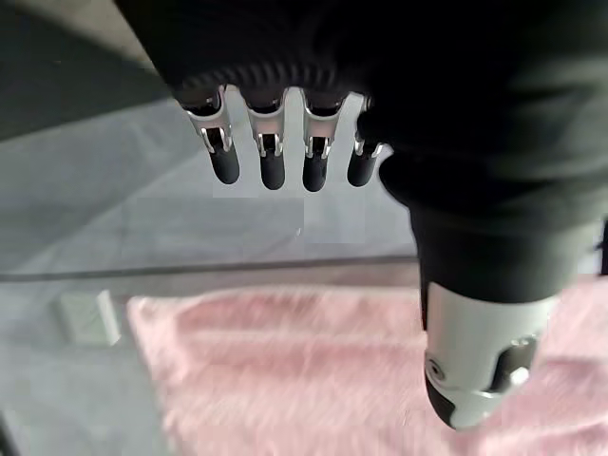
At what distance from the camera does point (x=318, y=221) appear in mm? -> 378 mm
At what distance from the camera does point (x=50, y=438) appear in mm? -> 550 mm
At what distance from the camera does point (x=133, y=237) appear in mm? -> 435 mm
At what distance from the camera does point (x=110, y=289) appear in mm? -> 459 mm
At what distance from the camera does point (x=520, y=86) appear in mm? -> 39 mm
At what distance from the camera does point (x=28, y=150) appear in mm? -> 441 mm
